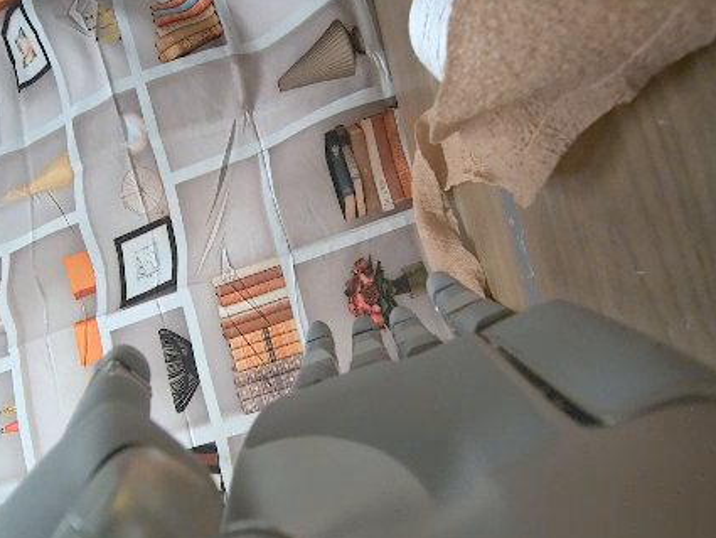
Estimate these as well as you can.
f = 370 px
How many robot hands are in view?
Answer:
There is one robot hand in view.
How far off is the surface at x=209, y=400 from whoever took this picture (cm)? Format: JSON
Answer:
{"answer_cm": 50.8}
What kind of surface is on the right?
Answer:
It is a brown surface that looks like wood.
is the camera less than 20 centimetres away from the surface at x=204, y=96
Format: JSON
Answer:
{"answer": false}
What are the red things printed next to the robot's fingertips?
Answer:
They look like a bunch of red flowers.
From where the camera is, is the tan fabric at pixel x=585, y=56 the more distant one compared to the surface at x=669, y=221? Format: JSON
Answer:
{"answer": false}
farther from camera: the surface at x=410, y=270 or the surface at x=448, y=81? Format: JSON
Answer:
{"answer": "surface at x=410, y=270"}
